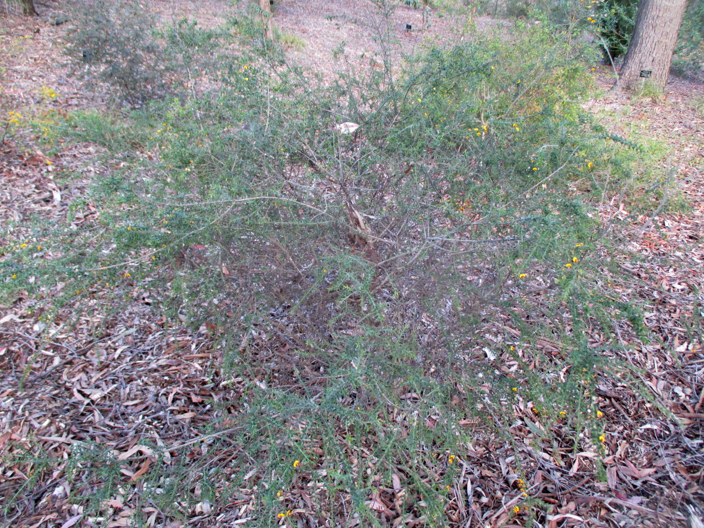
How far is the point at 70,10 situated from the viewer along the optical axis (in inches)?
192

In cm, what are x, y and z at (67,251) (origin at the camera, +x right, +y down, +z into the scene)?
(-148, -6, 215)

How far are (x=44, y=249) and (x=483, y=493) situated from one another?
284cm

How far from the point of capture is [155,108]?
4.41m

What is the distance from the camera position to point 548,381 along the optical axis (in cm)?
268

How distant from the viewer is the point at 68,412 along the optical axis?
8.15 ft

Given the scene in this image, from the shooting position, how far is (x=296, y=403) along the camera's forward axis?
1912 mm

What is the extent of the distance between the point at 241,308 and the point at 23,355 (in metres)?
1.64

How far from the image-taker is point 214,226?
210 centimetres

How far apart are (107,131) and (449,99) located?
2.70 m

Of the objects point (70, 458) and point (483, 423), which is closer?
point (70, 458)

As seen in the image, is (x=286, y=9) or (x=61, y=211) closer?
(x=61, y=211)

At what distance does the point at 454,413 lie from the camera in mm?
2303

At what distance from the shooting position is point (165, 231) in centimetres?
201

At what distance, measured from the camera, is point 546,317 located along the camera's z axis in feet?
8.99

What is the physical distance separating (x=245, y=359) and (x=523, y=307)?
1651mm

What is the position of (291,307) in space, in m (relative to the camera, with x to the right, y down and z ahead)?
(-0.40, 0.28, 2.73)

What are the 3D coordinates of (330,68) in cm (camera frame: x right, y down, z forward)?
(-42, -373, 789)

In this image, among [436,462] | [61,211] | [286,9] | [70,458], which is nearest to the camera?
[70,458]

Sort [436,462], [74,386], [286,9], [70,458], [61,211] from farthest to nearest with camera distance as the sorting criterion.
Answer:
[286,9] > [61,211] > [74,386] > [436,462] > [70,458]

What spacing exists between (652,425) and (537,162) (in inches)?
66.4

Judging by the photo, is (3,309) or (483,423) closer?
(483,423)

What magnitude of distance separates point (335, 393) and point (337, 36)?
10330 millimetres
